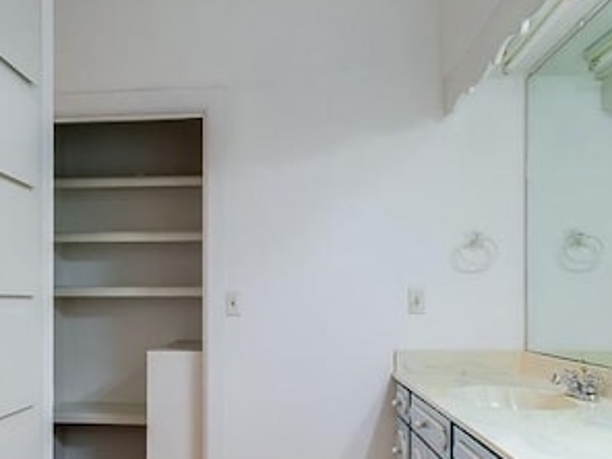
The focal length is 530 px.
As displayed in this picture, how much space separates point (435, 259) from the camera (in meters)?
2.50

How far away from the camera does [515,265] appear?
8.27 feet

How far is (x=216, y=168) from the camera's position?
246 cm

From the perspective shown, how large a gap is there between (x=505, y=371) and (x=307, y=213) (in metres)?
1.13

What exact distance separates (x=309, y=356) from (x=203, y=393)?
1.74ft

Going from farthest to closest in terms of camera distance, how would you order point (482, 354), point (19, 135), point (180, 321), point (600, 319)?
point (180, 321) → point (482, 354) → point (600, 319) → point (19, 135)

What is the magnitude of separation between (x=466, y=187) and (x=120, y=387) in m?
2.19

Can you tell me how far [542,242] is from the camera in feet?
8.03

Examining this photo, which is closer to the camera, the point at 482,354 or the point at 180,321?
the point at 482,354

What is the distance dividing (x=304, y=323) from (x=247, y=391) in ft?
1.37

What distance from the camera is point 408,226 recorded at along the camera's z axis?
2.51 m

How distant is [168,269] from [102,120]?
3.16ft

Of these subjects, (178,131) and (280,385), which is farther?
(178,131)

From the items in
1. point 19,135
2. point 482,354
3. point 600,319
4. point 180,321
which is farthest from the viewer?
point 180,321

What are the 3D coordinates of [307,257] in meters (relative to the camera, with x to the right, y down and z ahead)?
(-0.01, 0.14, 2.45)

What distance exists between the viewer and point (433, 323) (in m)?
2.45

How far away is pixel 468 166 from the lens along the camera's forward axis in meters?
2.57

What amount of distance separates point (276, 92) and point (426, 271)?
1.07m

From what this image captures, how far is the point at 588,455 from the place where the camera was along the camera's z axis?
1.14m

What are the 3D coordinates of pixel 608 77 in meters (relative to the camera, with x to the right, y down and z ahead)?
(1.05, -0.51, 2.19)

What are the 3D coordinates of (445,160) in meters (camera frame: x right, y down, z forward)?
(0.60, -0.28, 2.56)

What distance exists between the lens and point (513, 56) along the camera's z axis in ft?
7.79
